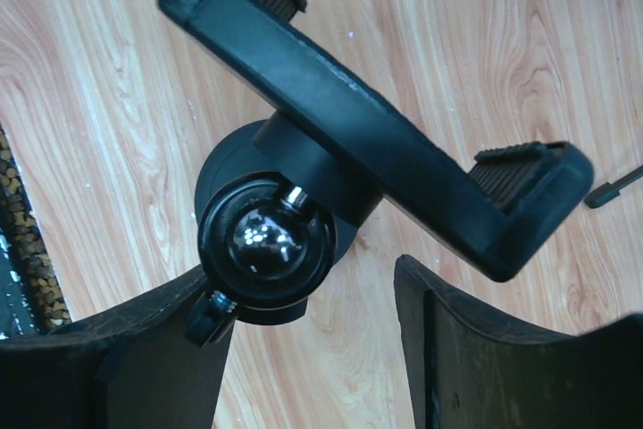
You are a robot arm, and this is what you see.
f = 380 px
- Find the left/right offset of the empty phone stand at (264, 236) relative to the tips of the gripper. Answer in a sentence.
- Laterally, the empty phone stand at (264, 236) lies away from the gripper tips by 1.0 cm left.
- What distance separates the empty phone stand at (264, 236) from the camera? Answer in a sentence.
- The empty phone stand at (264, 236) sits 9.3 cm from the camera.
